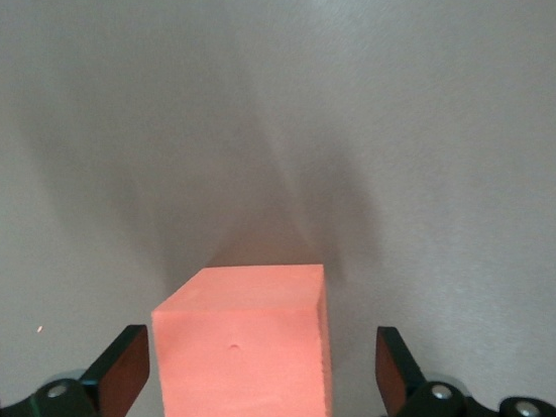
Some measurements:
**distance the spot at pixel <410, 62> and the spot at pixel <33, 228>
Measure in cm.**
Approx. 21 centimetres

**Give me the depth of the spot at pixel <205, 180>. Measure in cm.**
Approx. 20 centimetres

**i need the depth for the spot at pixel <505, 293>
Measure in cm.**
Approx. 18 centimetres

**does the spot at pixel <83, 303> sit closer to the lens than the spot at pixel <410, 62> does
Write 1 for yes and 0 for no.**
0

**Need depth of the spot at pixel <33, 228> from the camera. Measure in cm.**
Approx. 21 centimetres

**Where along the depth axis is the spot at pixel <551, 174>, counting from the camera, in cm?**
Approx. 17 centimetres

